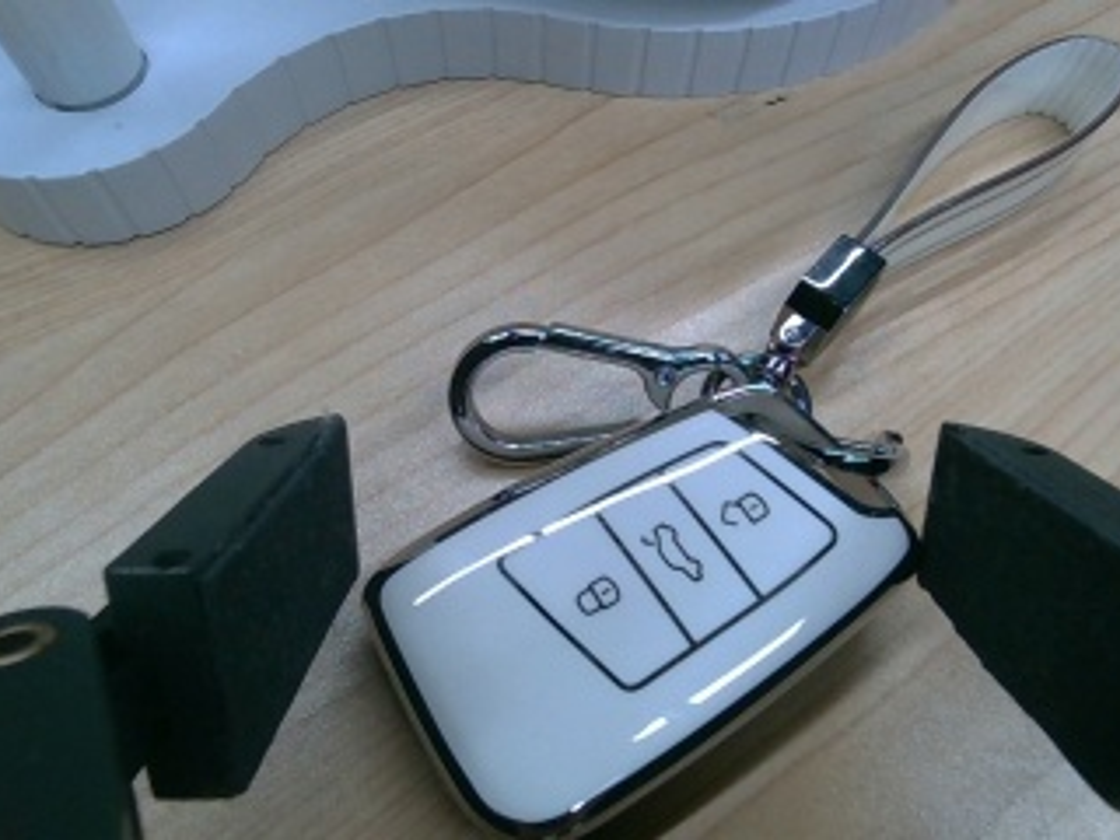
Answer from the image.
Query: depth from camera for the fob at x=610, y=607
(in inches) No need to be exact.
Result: Around 4 in
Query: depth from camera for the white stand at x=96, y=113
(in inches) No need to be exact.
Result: Around 5 in
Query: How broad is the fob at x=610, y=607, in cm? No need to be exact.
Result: Around 4 cm
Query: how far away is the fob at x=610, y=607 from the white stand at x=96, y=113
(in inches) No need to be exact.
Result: Around 5 in
